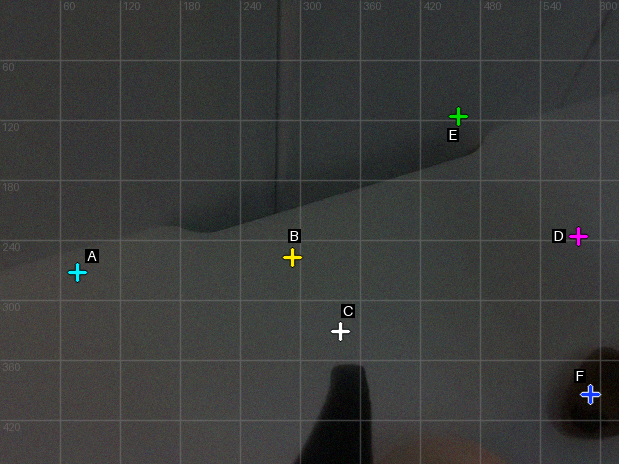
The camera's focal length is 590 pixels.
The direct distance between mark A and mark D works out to 0.529 m.
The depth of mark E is 0.703 m.
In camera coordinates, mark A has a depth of 0.592 m.
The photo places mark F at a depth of 0.529 m.
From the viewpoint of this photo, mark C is 0.570 m away.
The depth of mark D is 0.655 m.
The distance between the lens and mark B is 0.618 m.
